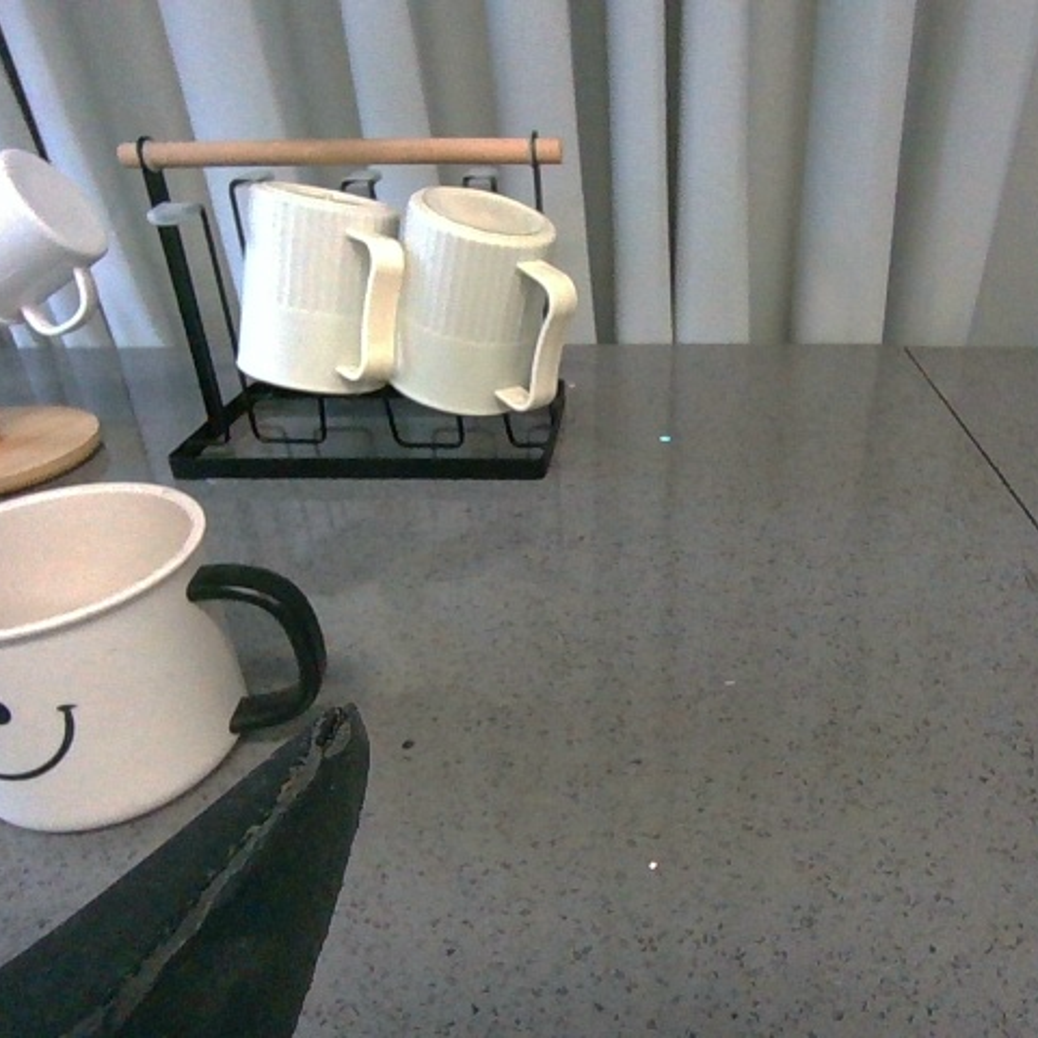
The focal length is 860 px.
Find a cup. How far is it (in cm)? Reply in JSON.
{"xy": [70, 656], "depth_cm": 24.9}
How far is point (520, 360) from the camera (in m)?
0.453
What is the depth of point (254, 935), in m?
0.075
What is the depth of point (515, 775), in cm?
30.5
